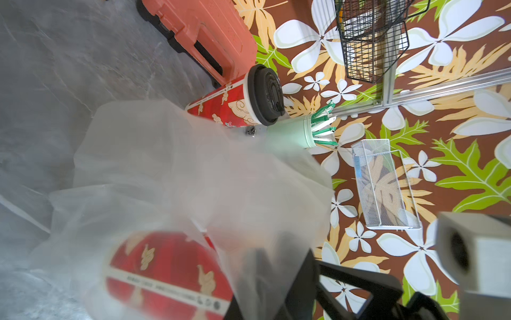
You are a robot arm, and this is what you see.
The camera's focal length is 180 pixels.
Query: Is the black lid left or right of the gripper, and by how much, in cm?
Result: Right 1.5 cm.
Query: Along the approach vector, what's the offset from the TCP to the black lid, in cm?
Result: 20.5 cm.
